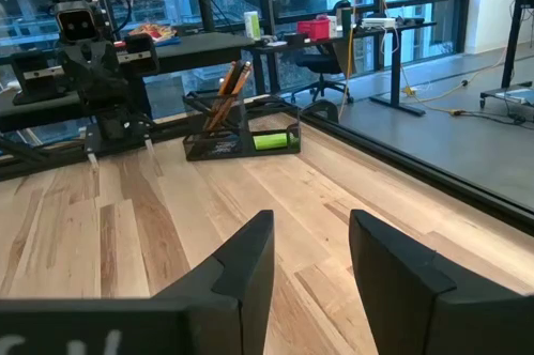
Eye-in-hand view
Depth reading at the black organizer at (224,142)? around 24.2 inches
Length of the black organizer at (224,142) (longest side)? around 8.9 inches
